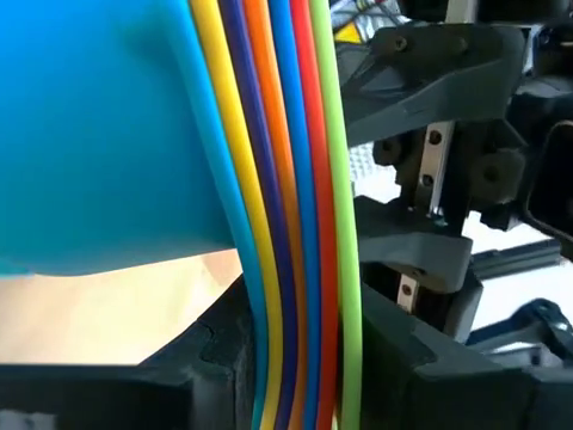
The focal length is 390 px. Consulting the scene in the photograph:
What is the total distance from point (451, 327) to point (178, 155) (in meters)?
0.173

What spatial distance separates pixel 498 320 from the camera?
773 millimetres

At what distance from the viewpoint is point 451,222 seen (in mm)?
190

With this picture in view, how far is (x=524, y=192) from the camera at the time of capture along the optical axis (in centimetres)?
17.2

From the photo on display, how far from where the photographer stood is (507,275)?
61.1 centimetres

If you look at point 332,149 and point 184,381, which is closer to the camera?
point 184,381

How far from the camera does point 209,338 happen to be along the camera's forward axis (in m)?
0.066

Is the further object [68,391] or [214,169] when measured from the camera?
[214,169]

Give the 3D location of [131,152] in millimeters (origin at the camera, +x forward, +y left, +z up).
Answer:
(73, 30, 12)

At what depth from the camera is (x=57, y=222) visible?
80mm

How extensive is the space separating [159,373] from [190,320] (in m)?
0.258

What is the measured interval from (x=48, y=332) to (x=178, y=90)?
146 millimetres

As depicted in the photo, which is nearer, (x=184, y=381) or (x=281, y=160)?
(x=184, y=381)

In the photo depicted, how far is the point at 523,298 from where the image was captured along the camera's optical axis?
769 mm

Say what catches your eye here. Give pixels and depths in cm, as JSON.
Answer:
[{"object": "stacked flat handles", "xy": [289, 287], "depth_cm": 7.7}]

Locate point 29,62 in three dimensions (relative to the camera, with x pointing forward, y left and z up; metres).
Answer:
(0.068, 0.047, 0.028)

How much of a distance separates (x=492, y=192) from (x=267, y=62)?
0.460ft

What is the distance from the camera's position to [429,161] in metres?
0.185
